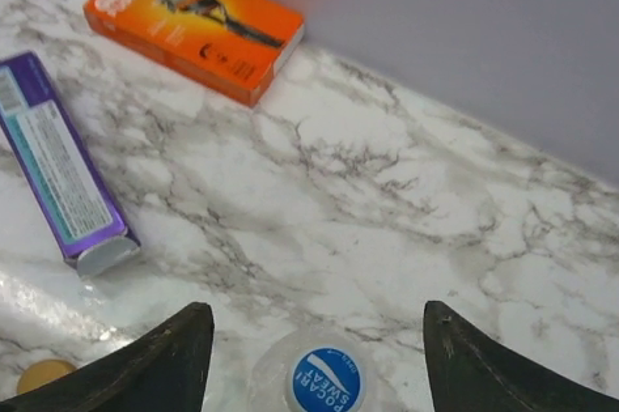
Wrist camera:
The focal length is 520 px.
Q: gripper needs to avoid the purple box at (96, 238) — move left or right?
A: right
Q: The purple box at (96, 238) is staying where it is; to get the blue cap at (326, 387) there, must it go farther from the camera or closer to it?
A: farther
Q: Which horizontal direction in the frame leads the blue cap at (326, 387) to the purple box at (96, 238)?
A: left
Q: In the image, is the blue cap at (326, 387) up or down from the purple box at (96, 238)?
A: down
